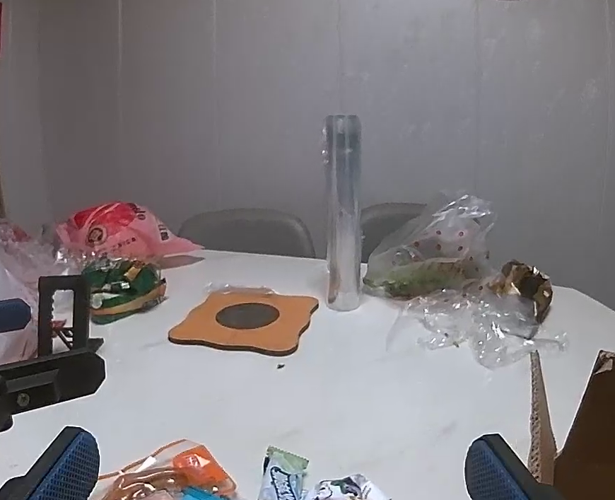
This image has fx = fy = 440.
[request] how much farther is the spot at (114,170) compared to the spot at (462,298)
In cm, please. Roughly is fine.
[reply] Depth difference is 91 centimetres.
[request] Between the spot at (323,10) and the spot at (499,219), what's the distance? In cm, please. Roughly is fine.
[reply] roughly 79 centimetres
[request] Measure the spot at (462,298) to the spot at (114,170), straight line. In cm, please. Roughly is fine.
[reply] Around 137 centimetres, point to point.
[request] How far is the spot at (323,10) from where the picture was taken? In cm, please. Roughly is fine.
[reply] Depth: 117 centimetres.
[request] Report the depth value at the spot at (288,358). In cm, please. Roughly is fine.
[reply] Somewhere near 54 centimetres.
